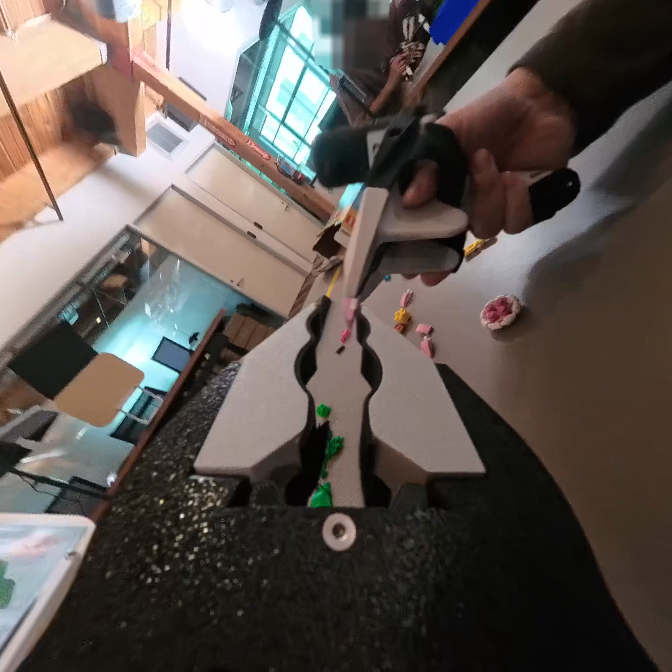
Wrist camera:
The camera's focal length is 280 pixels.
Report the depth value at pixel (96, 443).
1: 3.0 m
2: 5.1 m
1
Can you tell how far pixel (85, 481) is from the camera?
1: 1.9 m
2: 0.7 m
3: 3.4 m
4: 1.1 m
1
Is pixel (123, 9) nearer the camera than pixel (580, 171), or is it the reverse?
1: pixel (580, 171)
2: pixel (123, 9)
1
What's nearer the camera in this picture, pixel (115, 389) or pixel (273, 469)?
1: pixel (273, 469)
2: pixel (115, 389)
1
